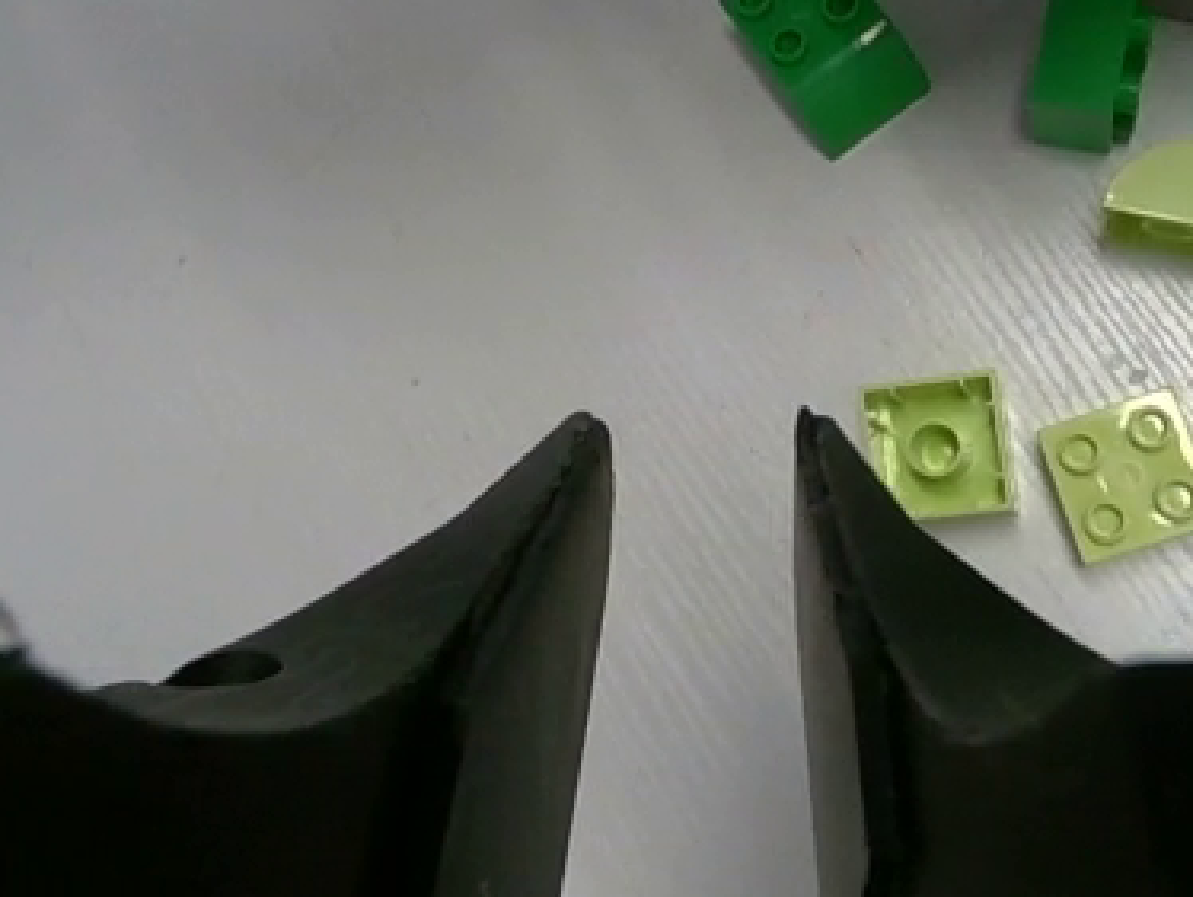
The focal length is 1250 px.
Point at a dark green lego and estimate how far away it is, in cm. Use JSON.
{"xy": [827, 46], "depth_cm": 31.2}
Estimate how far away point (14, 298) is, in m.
0.387
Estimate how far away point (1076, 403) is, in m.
0.298
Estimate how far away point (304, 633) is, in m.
0.083
